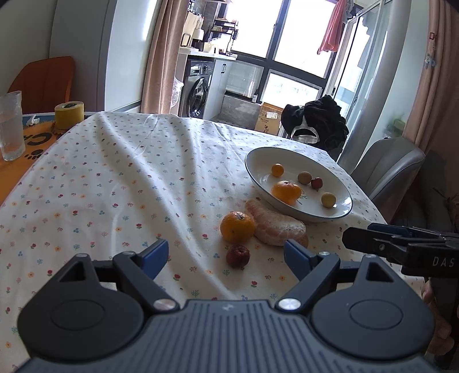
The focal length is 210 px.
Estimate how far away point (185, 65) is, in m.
1.414
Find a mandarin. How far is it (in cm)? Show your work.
Position in the image: (237, 227)
Edges: (220, 228), (255, 228)
Size in the image = 255 - 220 = 35 px
Real size ≈ 4.2 cm
Depth = focal length * real size / size in the image = 210 * 4.2 / 35 = 25.2 cm
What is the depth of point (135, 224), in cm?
23.9
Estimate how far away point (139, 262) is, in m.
0.097
